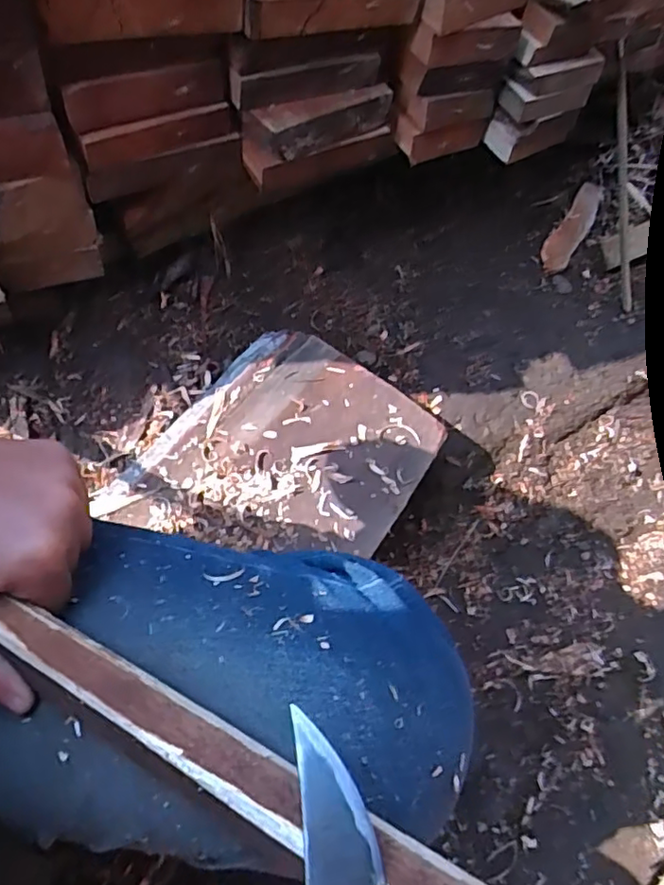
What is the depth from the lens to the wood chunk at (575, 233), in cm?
114.1
